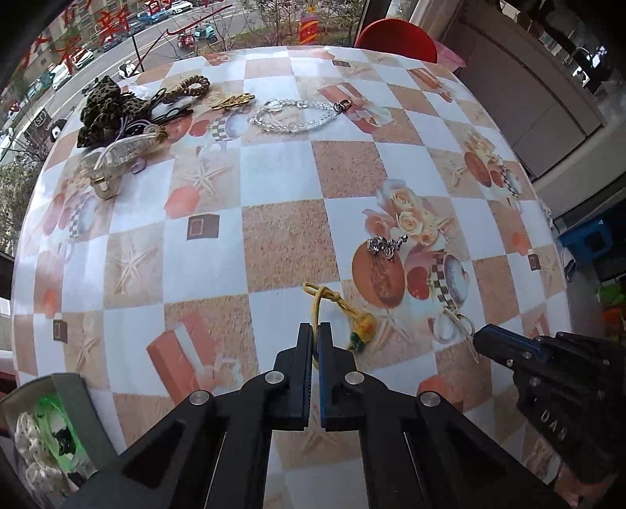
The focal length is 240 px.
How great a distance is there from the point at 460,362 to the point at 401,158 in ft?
0.636

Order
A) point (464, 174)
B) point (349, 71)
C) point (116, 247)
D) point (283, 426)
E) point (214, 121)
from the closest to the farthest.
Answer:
point (283, 426), point (116, 247), point (214, 121), point (464, 174), point (349, 71)

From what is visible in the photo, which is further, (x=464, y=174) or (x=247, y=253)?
(x=464, y=174)

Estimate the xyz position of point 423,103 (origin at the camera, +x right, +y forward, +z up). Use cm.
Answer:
(14.8, 25.1, 22.5)

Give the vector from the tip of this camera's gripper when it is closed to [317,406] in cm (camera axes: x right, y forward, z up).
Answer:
(0.1, 1.0, -5.6)

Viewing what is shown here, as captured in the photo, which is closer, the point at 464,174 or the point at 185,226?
the point at 185,226

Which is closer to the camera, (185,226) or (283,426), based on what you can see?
(283,426)

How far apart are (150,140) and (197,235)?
125 mm

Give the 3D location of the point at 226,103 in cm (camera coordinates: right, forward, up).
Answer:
(-9.4, 20.1, 17.4)

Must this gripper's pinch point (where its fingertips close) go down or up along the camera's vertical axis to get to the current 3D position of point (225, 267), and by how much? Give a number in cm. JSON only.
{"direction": "up", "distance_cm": 3.5}

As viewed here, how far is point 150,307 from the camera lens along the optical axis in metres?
0.142

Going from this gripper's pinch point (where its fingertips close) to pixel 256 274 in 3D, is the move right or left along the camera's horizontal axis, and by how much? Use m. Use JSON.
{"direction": "left", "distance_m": 0.040}

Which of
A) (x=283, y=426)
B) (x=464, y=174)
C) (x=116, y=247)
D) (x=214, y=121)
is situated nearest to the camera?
(x=283, y=426)

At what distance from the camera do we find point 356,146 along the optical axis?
20.5 centimetres

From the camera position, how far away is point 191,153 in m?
0.181

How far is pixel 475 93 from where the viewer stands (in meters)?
0.972

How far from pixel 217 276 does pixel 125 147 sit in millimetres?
167

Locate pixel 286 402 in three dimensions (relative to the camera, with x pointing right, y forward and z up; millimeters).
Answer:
(-9, 65, -41)

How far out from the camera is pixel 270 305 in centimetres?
15.6

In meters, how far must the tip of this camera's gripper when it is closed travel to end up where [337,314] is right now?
0.033

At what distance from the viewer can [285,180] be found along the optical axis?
18.4 cm

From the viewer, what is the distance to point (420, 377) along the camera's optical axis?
6.07 inches

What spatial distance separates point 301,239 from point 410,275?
0.087 m

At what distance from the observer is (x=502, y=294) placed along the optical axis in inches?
7.21

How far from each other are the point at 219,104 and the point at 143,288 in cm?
19.7

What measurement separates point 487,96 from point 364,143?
1545mm

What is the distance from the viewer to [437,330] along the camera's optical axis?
16.6 centimetres
